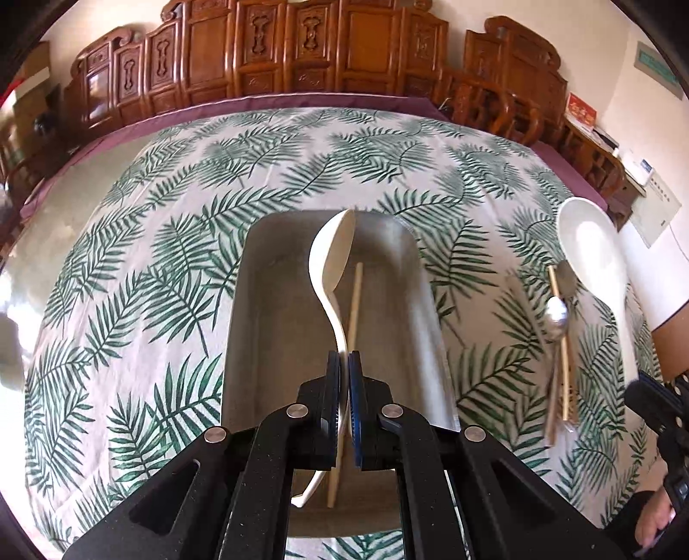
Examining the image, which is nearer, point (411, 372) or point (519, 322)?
point (411, 372)

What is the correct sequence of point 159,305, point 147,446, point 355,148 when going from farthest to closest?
point 355,148 > point 159,305 > point 147,446

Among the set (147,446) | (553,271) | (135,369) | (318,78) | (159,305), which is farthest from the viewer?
(318,78)

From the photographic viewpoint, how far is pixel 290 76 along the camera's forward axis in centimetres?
81.5

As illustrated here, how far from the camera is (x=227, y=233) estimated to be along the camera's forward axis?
244mm

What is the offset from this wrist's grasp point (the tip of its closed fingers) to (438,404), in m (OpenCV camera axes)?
(0.056, 0.031, 0.010)

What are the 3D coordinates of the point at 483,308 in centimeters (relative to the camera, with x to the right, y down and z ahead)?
(12.8, 1.4, 22.0)

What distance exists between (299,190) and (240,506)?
298 millimetres

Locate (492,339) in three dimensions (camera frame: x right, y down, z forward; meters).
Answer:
(0.130, 0.040, 0.204)

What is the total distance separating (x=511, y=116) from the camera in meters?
0.51

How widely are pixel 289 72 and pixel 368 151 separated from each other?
0.87 metres

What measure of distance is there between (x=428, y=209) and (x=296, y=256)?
0.554 feet

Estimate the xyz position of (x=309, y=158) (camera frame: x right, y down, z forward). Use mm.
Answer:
(-47, -186, 331)

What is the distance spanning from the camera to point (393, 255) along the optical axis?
0.22 m

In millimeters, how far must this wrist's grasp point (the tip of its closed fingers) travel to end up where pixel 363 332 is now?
69

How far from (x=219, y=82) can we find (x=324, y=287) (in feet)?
4.03

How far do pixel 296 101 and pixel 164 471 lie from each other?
1043mm

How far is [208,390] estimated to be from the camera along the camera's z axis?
6.45 inches

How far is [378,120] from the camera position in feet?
1.44

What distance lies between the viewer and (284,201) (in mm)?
276

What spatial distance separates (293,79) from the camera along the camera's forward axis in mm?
828

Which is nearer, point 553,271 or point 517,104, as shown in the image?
point 553,271

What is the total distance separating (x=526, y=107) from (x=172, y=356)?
1.01 meters

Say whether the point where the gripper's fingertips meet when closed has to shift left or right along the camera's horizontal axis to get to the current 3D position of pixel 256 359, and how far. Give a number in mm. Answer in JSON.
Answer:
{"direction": "left", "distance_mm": 62}

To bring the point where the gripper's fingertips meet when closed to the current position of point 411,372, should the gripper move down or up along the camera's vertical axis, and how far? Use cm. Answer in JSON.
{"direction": "down", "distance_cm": 2.3}

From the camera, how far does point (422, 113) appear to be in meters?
0.79

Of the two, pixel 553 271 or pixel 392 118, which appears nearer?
pixel 553 271
